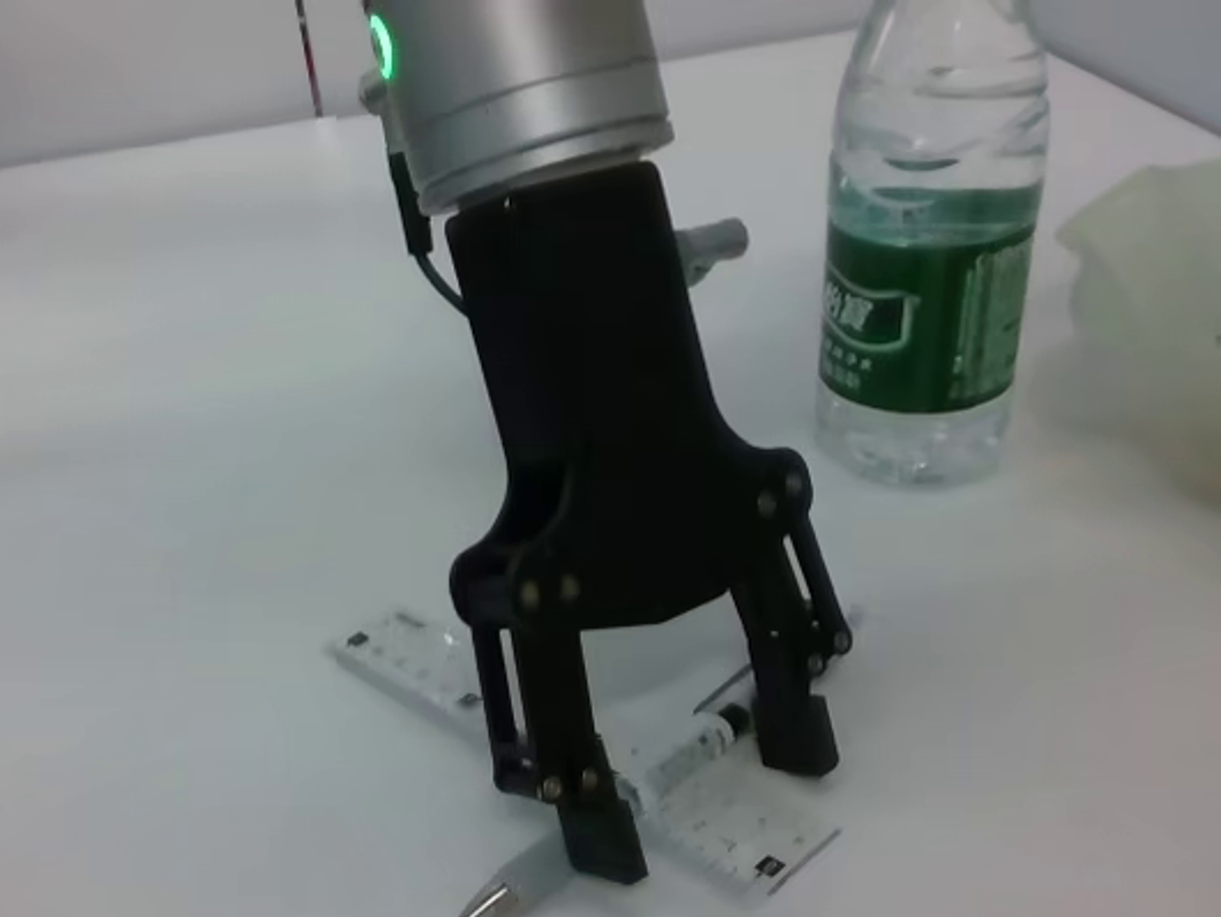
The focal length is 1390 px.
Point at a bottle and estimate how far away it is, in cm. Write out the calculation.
Pixel: (941, 109)
Edge pixels: (831, 231), (1031, 248)
Size in the image = √((1031 - 831)² + (248 - 231)²) = 201 px
Physical size ≈ 5.6 cm
Depth = focal length × physical size / size in the image = 1390 × 5.6 / 201 = 38.7 cm
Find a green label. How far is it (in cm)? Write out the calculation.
Pixel: (922, 321)
Edge pixels: (826, 318), (1019, 320)
Size in the image = √((1019 - 826)² + (320 - 318)²) = 193 px
Physical size ≈ 5.5 cm
Depth = focal length × physical size / size in the image = 1390 × 5.5 / 193 = 39.6 cm
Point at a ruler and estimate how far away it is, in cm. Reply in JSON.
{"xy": [710, 805], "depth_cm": 33.9}
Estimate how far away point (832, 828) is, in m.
0.333
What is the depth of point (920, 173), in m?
0.387
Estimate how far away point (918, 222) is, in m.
0.393
